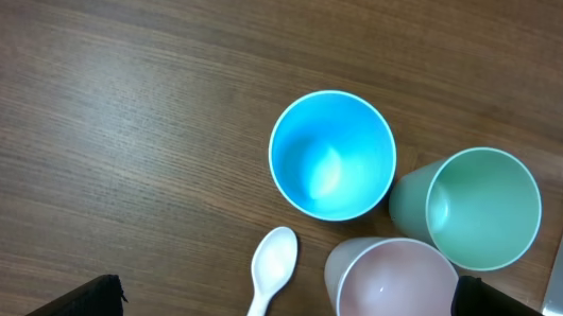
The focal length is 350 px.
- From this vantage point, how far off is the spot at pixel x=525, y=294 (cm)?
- 28.8 centimetres.
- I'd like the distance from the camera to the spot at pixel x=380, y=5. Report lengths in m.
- 0.309 metres.
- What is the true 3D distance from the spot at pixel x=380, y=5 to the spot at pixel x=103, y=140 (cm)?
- 26.1 centimetres.
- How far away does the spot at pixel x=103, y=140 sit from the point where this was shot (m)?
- 0.274 metres.
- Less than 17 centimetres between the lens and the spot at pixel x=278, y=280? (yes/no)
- No.
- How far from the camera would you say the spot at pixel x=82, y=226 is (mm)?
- 264 millimetres.
